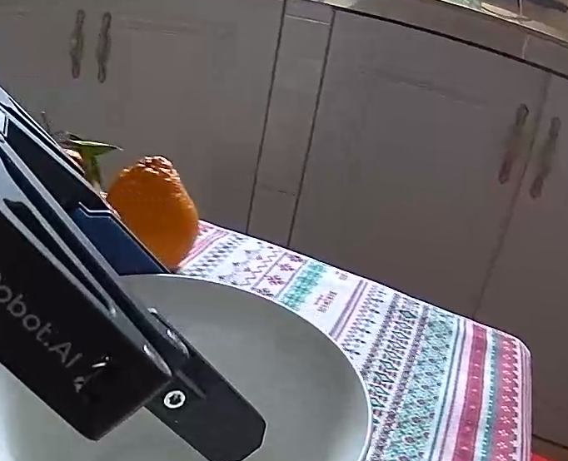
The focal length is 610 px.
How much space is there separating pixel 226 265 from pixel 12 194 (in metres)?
0.448

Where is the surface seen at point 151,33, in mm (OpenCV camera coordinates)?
(-238, -384, 1135)

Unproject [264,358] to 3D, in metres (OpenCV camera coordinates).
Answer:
(-0.006, 0.038, 0.182)

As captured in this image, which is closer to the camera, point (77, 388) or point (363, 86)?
point (77, 388)

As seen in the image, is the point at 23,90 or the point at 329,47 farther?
the point at 23,90

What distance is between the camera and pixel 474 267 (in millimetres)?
1119

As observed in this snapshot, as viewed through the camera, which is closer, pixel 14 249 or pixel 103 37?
pixel 14 249

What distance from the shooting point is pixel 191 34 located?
3.669 feet

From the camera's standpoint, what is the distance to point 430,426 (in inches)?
15.54

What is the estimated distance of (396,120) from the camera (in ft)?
3.535

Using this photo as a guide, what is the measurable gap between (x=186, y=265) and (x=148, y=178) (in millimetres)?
91

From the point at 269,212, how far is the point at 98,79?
434mm

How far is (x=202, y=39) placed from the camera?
1.117 m

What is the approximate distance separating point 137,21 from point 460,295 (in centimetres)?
79.8

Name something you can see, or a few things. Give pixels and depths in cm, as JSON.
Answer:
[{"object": "table", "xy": [426, 380], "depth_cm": 44.8}]

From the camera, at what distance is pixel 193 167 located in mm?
1206

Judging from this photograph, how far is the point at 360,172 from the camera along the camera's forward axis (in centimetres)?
112.6

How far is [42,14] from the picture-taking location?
3.842 ft
